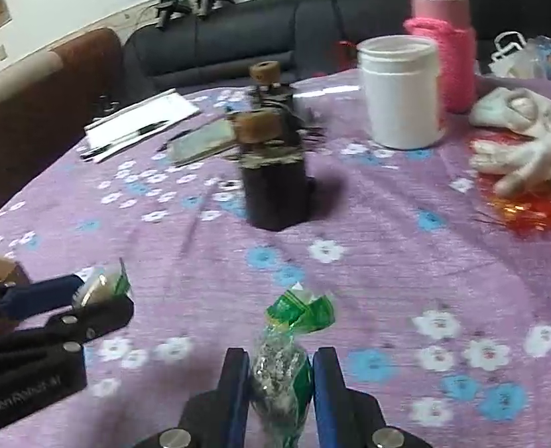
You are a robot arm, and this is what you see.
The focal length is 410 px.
closer to camera: the spot at (142, 381) or the spot at (83, 75)?
The spot at (142, 381).
The spot at (492, 4) is how far from the camera? Round it. Spell it out.
One hundred nine centimetres.
Am I right that the spot at (39, 133) is closer to the camera than the spot at (404, 226), or not? Return a boolean.
False
